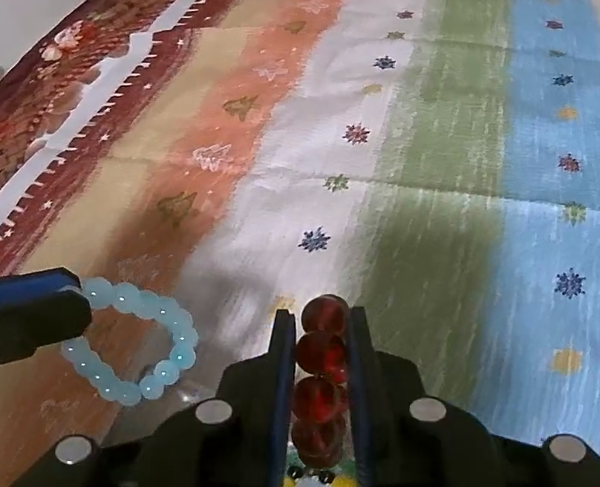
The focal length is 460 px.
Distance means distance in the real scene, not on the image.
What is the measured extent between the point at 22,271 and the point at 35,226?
0.194 feet

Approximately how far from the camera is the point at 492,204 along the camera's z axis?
1.067 feet

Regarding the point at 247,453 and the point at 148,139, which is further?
the point at 148,139

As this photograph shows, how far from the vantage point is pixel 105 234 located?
15.58 inches

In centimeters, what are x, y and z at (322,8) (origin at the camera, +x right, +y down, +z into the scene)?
(2.8, -31.2, 55.0)

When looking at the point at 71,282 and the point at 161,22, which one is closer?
the point at 71,282

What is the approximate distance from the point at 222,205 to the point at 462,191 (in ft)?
0.652

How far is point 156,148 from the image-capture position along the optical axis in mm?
456

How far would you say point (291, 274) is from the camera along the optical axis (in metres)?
0.332

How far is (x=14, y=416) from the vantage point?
11.70 inches

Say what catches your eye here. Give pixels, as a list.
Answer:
- dark red bead bracelet [320,372]

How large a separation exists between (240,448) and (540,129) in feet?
1.256

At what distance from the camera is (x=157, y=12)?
66.4cm

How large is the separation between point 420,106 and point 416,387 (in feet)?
1.188

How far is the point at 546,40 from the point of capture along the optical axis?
0.423 meters

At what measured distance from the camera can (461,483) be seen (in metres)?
0.062

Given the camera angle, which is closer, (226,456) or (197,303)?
(226,456)

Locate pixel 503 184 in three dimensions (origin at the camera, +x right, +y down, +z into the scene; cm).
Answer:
(16.1, -4.5, 33.4)
